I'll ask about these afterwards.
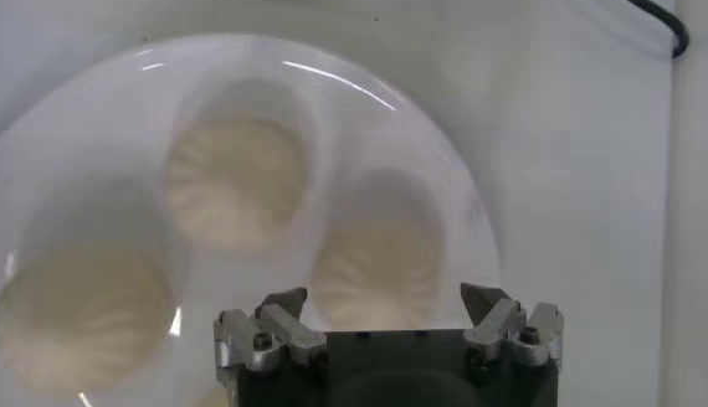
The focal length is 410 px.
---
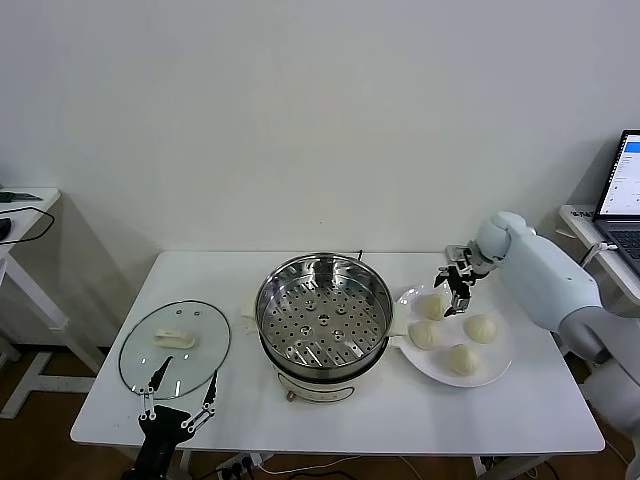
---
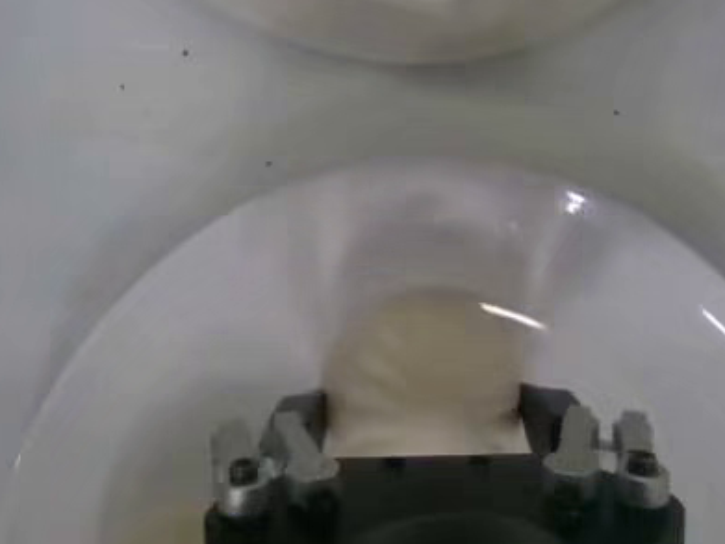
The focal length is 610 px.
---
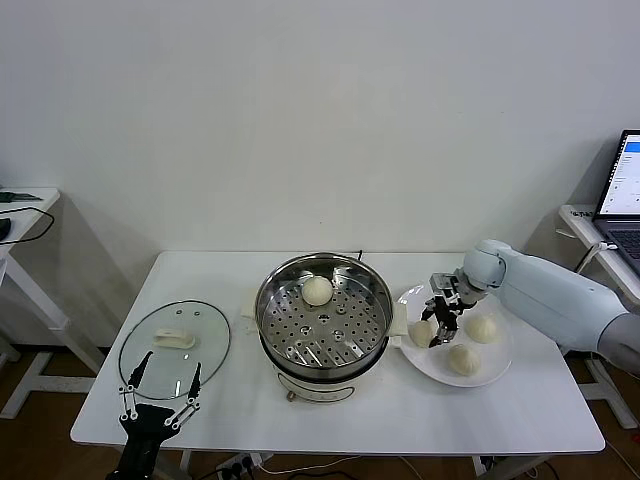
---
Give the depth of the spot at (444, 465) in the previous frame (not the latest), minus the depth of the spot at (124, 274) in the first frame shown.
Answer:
-88mm
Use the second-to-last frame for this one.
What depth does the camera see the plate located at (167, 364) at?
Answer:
approximately 234mm
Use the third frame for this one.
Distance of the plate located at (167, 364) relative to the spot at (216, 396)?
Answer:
approximately 22mm
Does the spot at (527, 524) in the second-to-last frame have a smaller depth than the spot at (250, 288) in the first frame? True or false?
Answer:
true
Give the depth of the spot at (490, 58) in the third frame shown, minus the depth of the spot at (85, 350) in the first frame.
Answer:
35mm
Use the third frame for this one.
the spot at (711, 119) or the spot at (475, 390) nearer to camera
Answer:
the spot at (475, 390)
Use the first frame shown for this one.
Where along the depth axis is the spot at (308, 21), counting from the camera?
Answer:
approximately 279mm
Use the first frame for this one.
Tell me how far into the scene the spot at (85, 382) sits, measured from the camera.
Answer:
approximately 231mm
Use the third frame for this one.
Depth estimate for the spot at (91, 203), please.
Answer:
approximately 258mm
